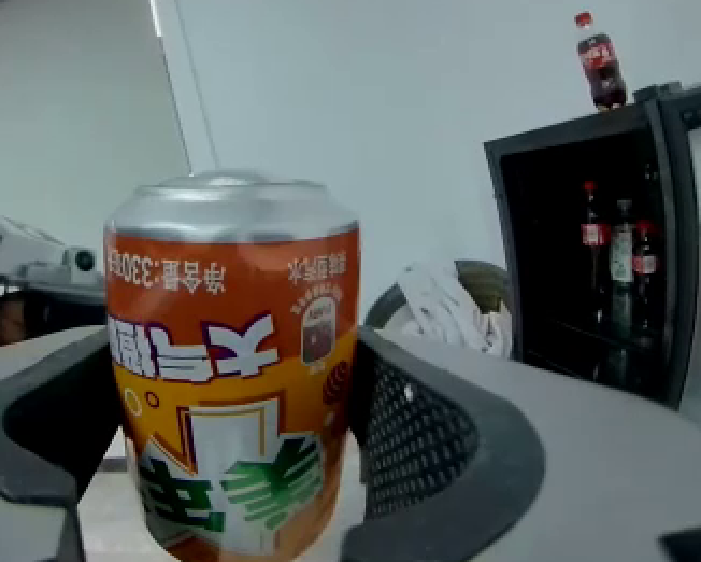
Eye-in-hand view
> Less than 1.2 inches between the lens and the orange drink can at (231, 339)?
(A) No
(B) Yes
(A)
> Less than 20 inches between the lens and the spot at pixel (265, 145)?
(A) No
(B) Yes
(A)
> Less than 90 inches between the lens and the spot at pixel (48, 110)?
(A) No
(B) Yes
(B)
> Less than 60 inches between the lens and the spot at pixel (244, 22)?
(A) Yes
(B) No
(A)
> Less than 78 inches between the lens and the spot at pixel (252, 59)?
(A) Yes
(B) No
(A)
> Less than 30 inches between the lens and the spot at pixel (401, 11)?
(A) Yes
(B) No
(B)
